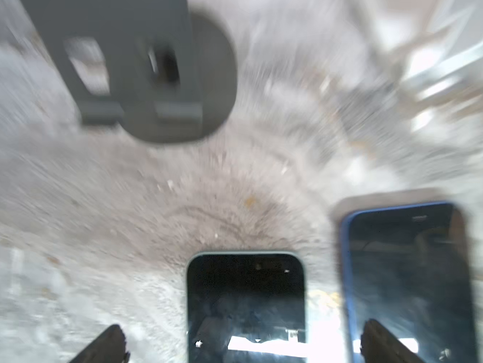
sideways alignment to the dark grey phone stand at x=143, y=68 ... 1.4 inches to the left
jaw tips to the dark grey phone stand at x=143, y=68 forward along the approach axis ... 1.6 inches
